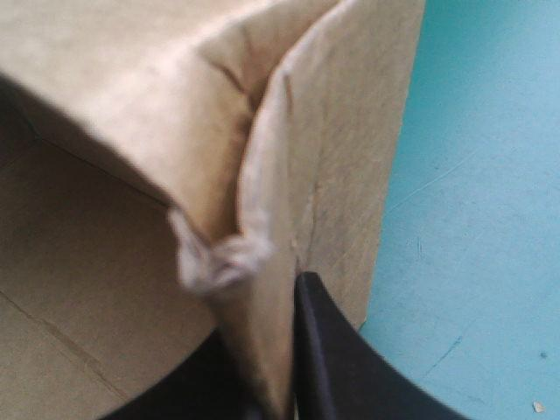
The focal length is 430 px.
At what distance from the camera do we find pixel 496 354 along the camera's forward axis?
0.203m

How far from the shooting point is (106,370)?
0.213 m

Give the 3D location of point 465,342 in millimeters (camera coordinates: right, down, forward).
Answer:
(89, 73, 208)

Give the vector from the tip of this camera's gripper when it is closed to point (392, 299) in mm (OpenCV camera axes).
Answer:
(57, 25, 103)

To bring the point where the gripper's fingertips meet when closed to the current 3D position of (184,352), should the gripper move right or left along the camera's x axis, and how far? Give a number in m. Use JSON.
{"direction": "left", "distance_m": 0.048}

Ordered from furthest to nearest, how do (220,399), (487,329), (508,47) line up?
(508,47), (487,329), (220,399)

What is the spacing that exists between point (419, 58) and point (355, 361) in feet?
0.954

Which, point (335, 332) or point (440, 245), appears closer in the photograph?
point (335, 332)

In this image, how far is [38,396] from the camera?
0.213 metres

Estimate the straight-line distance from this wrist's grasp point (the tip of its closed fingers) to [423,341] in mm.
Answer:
120

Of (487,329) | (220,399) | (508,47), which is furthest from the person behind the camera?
(508,47)

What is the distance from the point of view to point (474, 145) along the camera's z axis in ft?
0.883

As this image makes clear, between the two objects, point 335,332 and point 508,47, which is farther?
point 508,47

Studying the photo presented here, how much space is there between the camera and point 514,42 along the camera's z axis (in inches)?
12.34

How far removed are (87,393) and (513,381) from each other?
0.198 meters

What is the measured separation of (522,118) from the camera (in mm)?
274

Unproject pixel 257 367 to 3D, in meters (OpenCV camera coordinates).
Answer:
(-0.004, 0.030, 0.074)

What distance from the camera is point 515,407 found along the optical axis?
190mm

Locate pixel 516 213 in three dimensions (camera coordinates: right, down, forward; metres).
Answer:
(0.130, 0.013, 0.239)

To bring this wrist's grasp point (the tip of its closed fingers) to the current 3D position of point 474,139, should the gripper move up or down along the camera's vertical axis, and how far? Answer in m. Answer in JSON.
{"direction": "up", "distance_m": 0.063}

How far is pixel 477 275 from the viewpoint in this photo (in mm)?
224

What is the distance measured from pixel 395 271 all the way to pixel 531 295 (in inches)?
2.55

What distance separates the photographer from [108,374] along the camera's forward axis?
0.697 ft

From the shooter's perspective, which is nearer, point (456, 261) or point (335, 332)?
point (335, 332)
